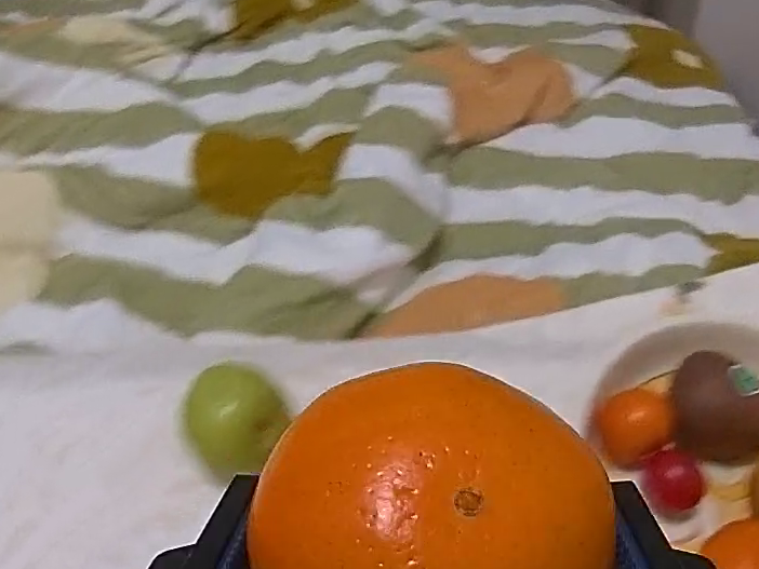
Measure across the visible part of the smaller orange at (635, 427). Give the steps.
Actual span ~ 3.4 cm
Edges: (618, 392), (650, 455)
Span in the image = sqrt((650 - 618)**2 + (455 - 392)**2) = 71 px
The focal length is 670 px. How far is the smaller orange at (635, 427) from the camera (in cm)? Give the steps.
Depth = focal length * actual span / span in the image = 670 * 3.4 / 71 = 32.1 cm
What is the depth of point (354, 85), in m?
0.835
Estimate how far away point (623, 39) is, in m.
0.994
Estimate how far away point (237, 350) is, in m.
0.372
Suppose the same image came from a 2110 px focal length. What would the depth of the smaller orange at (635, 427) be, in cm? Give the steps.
Depth = focal length * actual span / span in the image = 2110 * 3.4 / 71 = 101.0 cm
